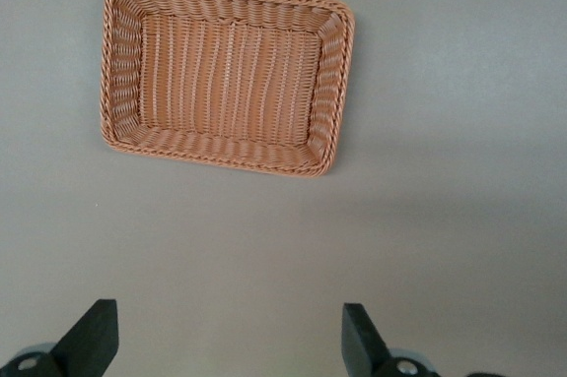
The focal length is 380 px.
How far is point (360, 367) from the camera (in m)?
0.126
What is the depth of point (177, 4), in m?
0.550
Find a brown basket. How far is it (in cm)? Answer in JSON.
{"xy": [224, 74], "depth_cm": 59.1}
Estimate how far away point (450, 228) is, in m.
0.621
